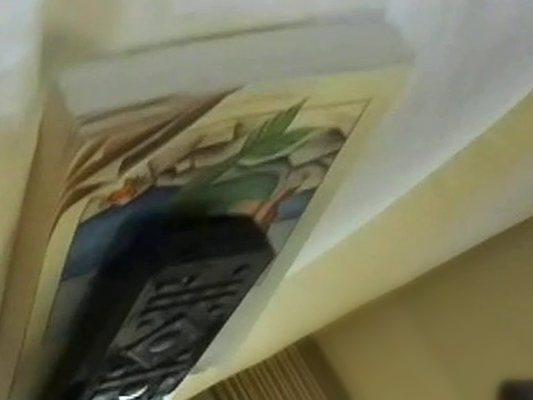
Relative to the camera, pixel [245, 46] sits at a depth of 0.314 m.
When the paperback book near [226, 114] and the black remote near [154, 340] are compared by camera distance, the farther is the black remote.
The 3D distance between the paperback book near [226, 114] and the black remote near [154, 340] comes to 0.096 m.
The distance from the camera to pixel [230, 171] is 0.338 m.
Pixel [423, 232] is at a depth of 1.200 m.
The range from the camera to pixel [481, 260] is 1.391 m.
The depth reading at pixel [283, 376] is 1.347 m.
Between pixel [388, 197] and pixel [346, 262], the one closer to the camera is pixel [388, 197].
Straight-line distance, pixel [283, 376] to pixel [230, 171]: 1.041 m.
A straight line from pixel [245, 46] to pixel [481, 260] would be 1.123 m long.
